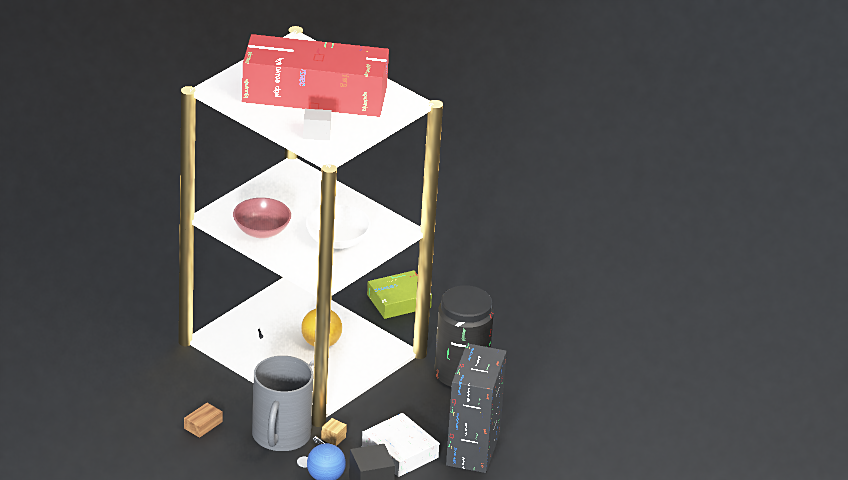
the spot at pixel (381, 44) depth estimate:
597 cm
depth reading for the spot at pixel (258, 207):
513 cm
the bowl at (262, 217) distance from viewpoint:
513 cm
distance from the box at (315, 75) to the spot at pixel (258, 207):
29 cm
